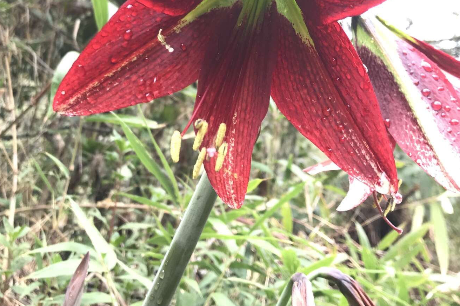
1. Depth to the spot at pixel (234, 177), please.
About 8.1 inches.
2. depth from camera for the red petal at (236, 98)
About 8.7 inches.
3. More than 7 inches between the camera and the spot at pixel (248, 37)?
Yep.
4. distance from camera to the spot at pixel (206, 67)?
About 8.8 inches.
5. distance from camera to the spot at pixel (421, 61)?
About 8.5 inches.
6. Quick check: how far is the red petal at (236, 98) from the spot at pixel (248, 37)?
About 0.9 inches.
